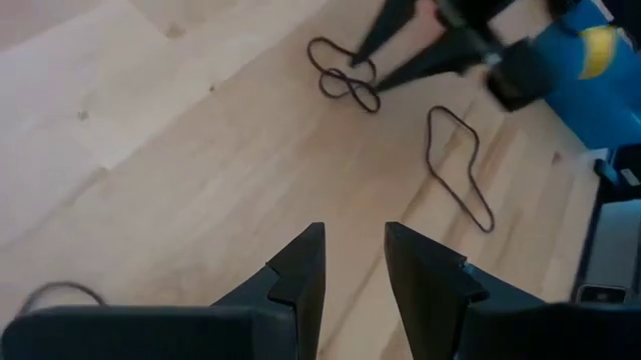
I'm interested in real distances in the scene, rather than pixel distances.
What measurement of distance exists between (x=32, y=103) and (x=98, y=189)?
6.5 cm

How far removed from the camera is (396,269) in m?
0.09

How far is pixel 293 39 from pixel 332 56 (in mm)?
39

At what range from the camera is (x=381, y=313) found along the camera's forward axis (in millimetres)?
262

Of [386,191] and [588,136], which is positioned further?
[588,136]

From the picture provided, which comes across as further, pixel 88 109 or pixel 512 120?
pixel 512 120

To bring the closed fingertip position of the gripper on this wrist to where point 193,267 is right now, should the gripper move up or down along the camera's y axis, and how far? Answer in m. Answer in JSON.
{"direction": "down", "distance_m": 0.036}

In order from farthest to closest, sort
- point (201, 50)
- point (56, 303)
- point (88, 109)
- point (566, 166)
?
point (566, 166)
point (201, 50)
point (88, 109)
point (56, 303)

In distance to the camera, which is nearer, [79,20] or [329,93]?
[79,20]

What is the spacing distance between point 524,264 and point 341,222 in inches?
8.95

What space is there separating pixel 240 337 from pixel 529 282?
1.302 ft

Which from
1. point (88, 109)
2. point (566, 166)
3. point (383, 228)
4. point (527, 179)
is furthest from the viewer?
point (566, 166)

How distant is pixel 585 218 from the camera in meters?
0.42

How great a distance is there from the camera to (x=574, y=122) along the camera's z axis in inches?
17.64

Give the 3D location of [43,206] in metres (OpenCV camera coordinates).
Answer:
(-0.162, 0.013, 0.186)

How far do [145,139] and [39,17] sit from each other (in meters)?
0.10

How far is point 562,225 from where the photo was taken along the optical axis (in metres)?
0.40

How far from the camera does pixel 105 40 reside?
8.76 inches

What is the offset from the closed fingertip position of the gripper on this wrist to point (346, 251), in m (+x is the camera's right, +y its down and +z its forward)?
(0.008, 0.036, 0.153)

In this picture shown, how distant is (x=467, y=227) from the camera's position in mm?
326

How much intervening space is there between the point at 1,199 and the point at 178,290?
0.357 ft

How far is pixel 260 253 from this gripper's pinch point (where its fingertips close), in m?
0.14

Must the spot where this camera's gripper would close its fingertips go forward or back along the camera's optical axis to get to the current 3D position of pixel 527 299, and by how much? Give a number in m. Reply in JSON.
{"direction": "back", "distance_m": 0.050}

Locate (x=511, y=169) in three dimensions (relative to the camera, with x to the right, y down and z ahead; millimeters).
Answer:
(221, -16, 379)

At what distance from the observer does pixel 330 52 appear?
30.4 centimetres

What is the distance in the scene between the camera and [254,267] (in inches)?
9.01

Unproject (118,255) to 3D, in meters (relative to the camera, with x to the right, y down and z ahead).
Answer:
(-0.125, 0.044, 0.196)
